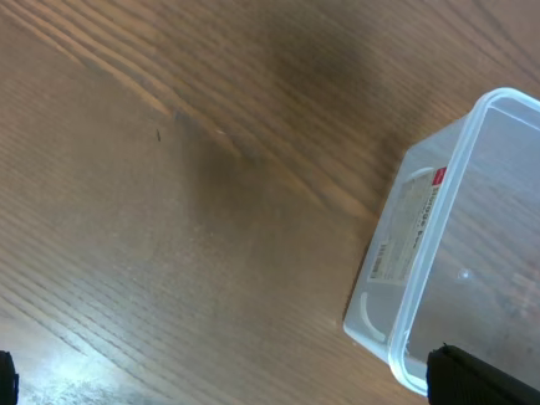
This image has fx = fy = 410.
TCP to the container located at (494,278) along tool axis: 0.213 m
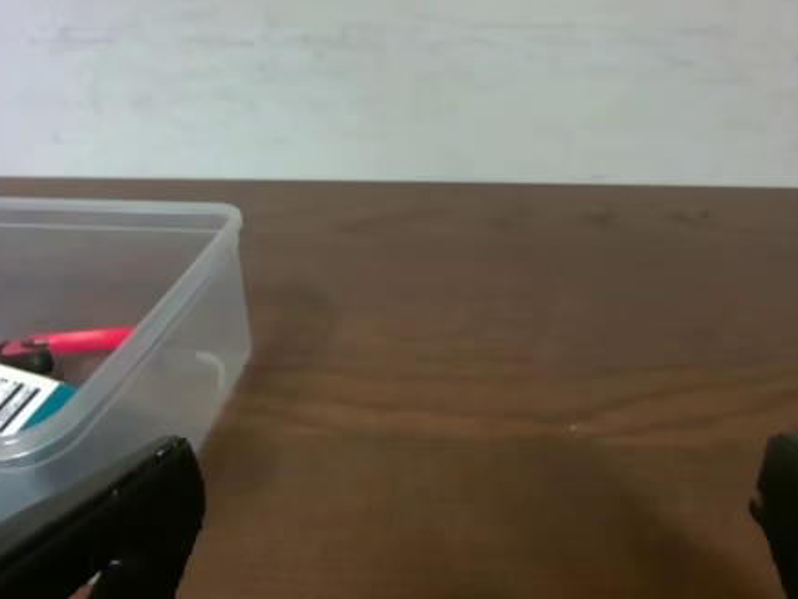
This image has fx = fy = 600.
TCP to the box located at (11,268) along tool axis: 0.267 m
